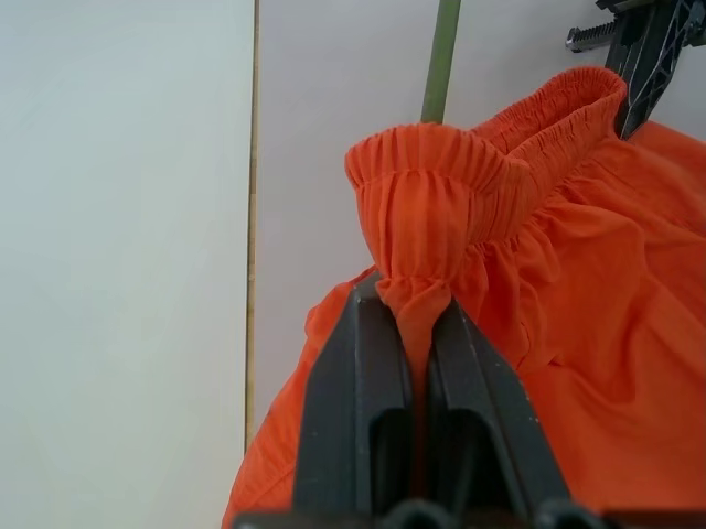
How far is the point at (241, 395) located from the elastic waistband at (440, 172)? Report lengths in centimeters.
I'd say 27.2 cm.

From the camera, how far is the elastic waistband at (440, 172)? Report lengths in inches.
Looks like 2.9 in.

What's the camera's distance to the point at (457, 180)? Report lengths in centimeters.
It's roughly 7.3 cm from the lens.

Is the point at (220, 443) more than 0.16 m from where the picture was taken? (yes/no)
Yes.

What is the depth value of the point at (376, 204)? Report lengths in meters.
The point at (376, 204) sits about 0.074 m away.

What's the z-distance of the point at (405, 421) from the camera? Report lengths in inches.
2.4 in or so.

